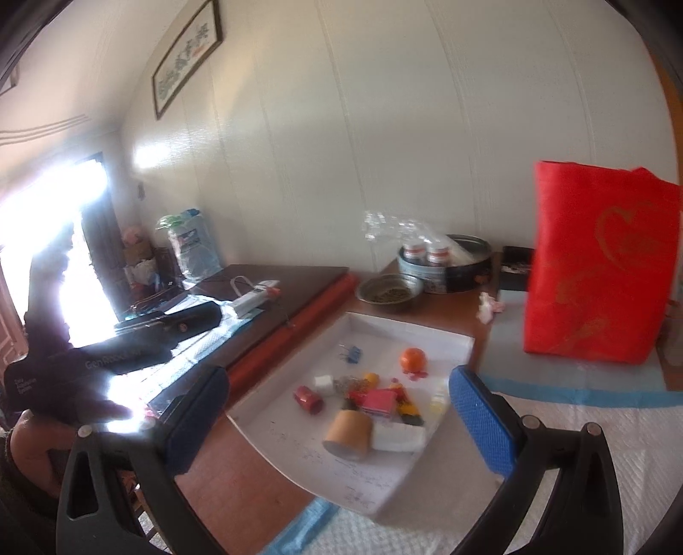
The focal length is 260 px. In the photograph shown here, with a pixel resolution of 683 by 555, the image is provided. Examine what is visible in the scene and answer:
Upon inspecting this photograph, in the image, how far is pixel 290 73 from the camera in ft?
2.534

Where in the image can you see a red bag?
[598,265]

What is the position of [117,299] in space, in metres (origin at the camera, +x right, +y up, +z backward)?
(-2.617, -0.147, -2.278)

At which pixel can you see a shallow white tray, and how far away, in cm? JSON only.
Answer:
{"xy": [448, 341], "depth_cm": 39.3}

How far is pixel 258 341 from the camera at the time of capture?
690 millimetres

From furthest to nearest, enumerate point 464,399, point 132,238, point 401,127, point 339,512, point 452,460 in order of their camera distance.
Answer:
point 132,238, point 401,127, point 452,460, point 339,512, point 464,399

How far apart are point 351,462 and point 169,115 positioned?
2.221m

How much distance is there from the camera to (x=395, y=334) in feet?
1.510

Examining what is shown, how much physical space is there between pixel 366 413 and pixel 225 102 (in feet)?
4.792

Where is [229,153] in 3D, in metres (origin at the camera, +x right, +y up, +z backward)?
(-0.572, 0.695, -1.162)

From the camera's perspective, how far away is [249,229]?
4.369 ft

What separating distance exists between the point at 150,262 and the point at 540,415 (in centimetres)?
323.4

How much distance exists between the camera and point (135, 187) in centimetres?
225.0

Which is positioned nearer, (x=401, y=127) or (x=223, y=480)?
(x=223, y=480)

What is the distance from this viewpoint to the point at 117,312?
7.197ft

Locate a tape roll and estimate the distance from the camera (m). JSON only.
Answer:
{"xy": [346, 433], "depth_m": 0.261}

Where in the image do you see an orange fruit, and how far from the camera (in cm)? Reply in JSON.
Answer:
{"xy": [412, 358], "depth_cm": 37.7}

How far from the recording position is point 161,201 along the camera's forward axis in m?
1.900

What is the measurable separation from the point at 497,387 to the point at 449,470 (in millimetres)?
147

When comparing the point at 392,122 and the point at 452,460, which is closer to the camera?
the point at 452,460

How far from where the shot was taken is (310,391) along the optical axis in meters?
0.359
